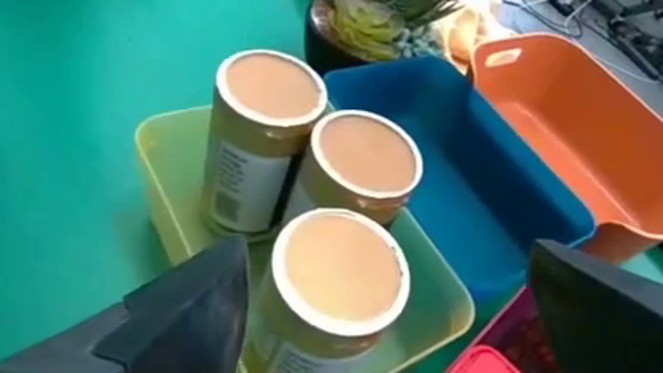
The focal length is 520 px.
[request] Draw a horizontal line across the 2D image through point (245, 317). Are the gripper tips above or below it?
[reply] above
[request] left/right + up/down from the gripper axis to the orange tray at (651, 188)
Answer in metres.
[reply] right: 0.253 and down: 0.114
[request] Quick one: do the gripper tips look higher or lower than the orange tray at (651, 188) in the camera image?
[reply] lower
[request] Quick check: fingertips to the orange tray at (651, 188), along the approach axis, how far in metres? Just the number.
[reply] 0.315
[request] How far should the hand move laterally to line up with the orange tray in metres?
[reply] right: 0.253
